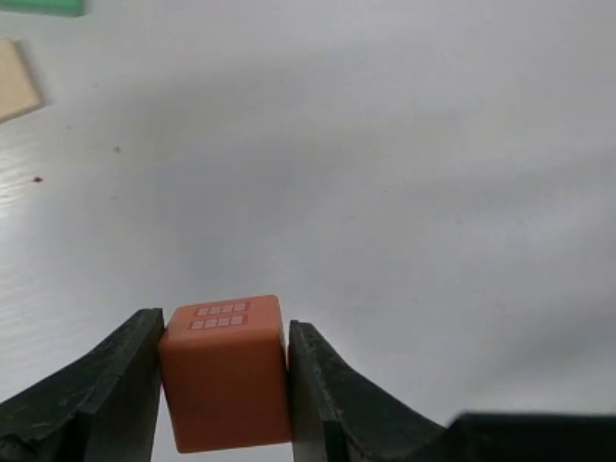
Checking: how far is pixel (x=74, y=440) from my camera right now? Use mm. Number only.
70

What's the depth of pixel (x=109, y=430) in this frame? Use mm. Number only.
84

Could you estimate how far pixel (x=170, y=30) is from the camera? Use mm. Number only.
271

